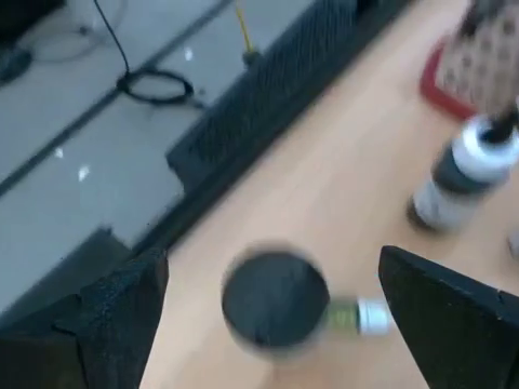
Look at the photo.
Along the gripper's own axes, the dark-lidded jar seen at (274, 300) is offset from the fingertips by 0.004 m to the right, 0.032 m down and 0.021 m forward.
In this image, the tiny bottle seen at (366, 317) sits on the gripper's right.
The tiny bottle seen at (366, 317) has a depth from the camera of 0.220 m.
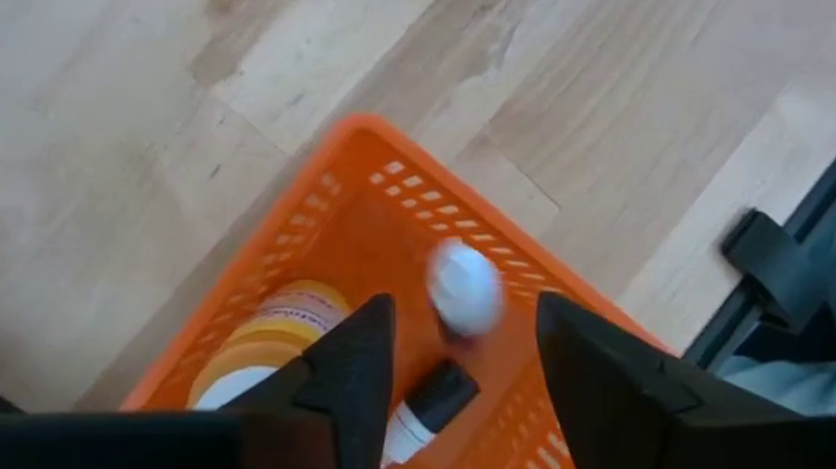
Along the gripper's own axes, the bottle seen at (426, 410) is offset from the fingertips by 0.007 m to the left, 0.065 m down and 0.042 m forward.
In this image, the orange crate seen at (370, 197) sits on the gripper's left.
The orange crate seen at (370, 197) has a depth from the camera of 0.180 m.
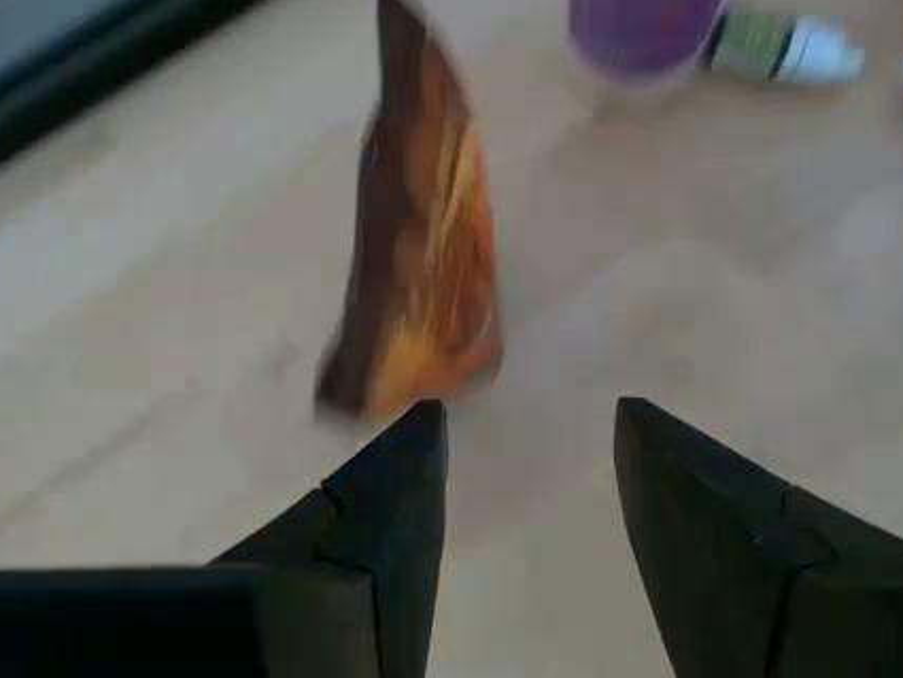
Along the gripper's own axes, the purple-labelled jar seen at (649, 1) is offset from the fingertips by 0.040 m to the right, 0.069 m up and 0.104 m forward.
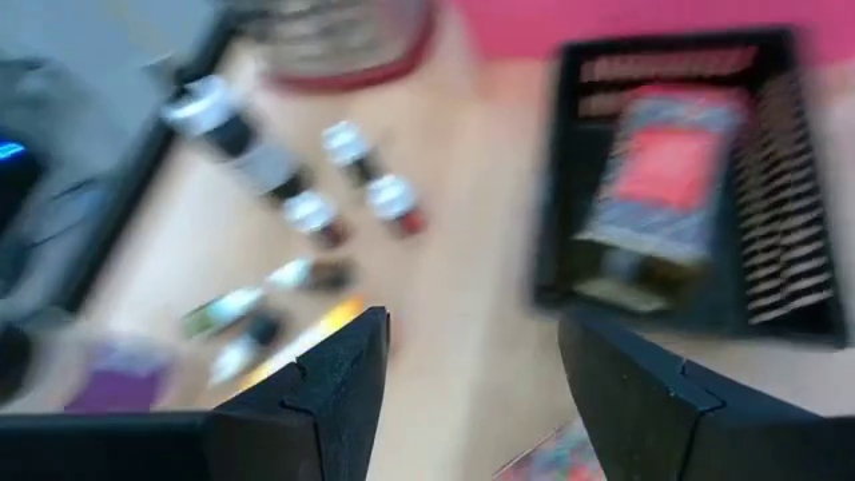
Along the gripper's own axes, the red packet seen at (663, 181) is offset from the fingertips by 0.080 m to the right, 0.022 m up and 0.070 m forward.
